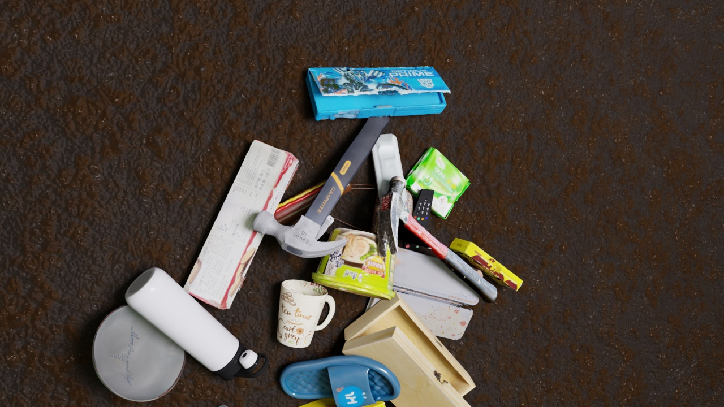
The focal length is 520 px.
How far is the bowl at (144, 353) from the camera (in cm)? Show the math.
Opposite edges: (97, 329), (171, 389)
True size across the line of sight ≈ 14.7 cm
Size in pixels = √((171 − 97)² + (389 − 329)²) = 95 px
Depth = focal length × true size ÷ size in pixels = 520 × 14.7 ÷ 95 = 80.5 cm
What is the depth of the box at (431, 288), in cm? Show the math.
Opposite edges: (396, 253), (470, 320)
True size across the line of sight ≈ 19.2 cm
Size in pixels = √((470 − 396)² + (320 − 253)²) = 100 px
Depth = focal length × true size ÷ size in pixels = 520 × 19.2 ÷ 100 = 99.8 cm
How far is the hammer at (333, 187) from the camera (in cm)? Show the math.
Opposite edges: (257, 232), (389, 118)
True size across the line of sight ≈ 29.1 cm
Size in pixels = √((389 − 257)² + (232 − 118)²) = 174 px
Depth = focal length × true size ÷ size in pixels = 520 × 29.1 ÷ 174 = 87.0 cm
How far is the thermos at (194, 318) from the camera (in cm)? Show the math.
Opposite edges: (135, 279), (253, 377)
True size across the line of sight ≈ 24.2 cm
Size in pixels = √((253 − 135)² + (377 − 279)²) = 153 px
Depth = focal length × true size ÷ size in pixels = 520 × 24.2 ÷ 153 = 82.2 cm
